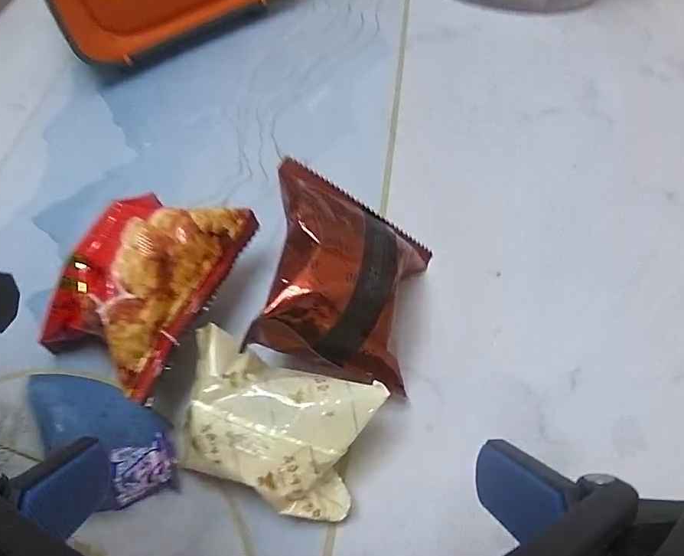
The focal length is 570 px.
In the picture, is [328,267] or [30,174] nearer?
[328,267]

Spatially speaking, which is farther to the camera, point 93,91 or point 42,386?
point 93,91

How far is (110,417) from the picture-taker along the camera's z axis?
10.30 inches

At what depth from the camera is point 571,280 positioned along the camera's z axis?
0.28 metres

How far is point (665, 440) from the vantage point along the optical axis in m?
0.23

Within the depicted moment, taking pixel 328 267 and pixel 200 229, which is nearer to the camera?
pixel 328 267

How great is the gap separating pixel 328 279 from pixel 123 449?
12.8 centimetres

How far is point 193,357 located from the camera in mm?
275

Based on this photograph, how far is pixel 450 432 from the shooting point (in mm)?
245

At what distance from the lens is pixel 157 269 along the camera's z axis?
0.789 ft

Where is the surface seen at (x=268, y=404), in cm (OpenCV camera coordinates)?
(-2.8, 4.8, 21.3)

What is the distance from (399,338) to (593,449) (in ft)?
0.35

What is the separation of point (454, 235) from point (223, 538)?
0.19 meters

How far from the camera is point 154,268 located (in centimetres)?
24.0

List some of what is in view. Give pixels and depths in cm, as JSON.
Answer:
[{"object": "dark red foil packet", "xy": [346, 279], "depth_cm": 22.4}, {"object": "bright red packet", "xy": [147, 288], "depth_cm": 23.7}, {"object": "cream packet", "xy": [275, 433], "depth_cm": 20.9}, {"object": "small purple candy", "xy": [143, 466], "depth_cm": 23.5}]

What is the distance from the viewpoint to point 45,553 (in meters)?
0.06

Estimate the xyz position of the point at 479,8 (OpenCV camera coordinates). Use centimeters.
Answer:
(11.5, -22.0, 42.0)

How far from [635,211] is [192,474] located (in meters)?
0.28
